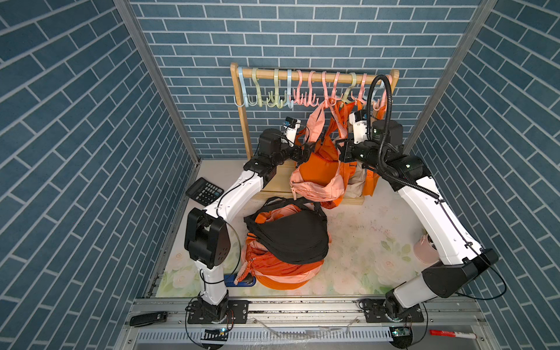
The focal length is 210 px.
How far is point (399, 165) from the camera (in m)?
0.481
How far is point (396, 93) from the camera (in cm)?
97.0
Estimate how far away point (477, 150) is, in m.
0.766
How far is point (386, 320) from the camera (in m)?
0.734
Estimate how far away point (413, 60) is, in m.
0.859
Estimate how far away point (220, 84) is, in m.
0.931
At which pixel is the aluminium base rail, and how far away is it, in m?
(458, 325), 0.767 m
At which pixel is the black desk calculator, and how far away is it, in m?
(202, 191), 1.057 m
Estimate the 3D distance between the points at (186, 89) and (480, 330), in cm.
144.1
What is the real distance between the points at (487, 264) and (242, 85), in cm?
79.7
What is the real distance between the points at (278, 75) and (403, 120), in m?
0.711
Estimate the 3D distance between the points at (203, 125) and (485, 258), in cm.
114.4
